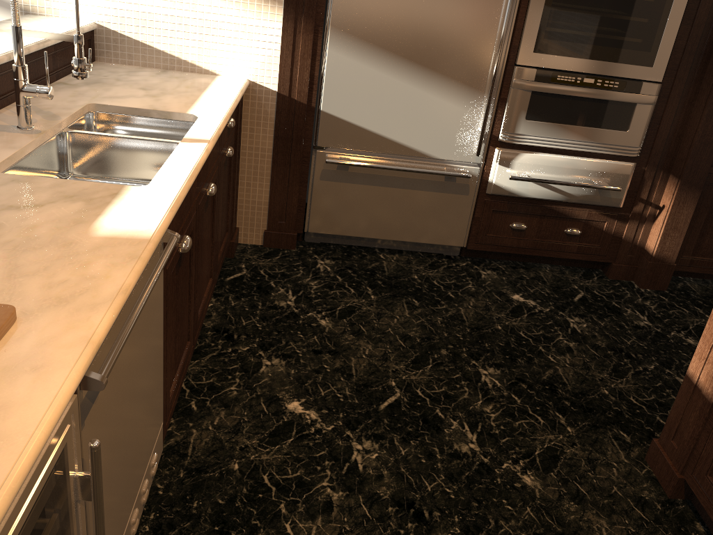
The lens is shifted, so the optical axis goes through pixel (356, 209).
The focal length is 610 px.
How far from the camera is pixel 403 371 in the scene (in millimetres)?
2533

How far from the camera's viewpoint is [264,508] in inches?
72.8

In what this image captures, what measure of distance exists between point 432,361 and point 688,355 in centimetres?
128

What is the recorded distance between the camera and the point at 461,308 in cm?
304

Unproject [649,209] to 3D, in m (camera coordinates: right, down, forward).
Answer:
(1.62, 0.00, 3.40)

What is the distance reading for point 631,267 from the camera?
352cm

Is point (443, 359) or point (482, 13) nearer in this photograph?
point (443, 359)

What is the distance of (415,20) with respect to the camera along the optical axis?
2951mm

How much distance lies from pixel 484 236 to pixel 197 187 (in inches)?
73.4

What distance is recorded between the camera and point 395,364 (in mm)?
2568

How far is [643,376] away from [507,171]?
3.87 ft

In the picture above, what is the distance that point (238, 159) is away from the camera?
123 inches

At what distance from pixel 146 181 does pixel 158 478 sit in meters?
0.98

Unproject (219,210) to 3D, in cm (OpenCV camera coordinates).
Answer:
(-59, 0, 267)

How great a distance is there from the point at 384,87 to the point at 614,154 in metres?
1.27

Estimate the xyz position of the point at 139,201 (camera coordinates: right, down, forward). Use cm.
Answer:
(-56, -2, 158)

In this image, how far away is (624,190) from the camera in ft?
10.9

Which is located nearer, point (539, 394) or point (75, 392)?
point (75, 392)

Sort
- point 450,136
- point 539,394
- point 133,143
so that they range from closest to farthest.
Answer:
point 133,143, point 539,394, point 450,136

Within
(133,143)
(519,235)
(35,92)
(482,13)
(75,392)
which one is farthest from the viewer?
(519,235)

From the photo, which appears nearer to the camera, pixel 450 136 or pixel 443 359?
pixel 443 359

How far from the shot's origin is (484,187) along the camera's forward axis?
10.9 feet

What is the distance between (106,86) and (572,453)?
232 cm
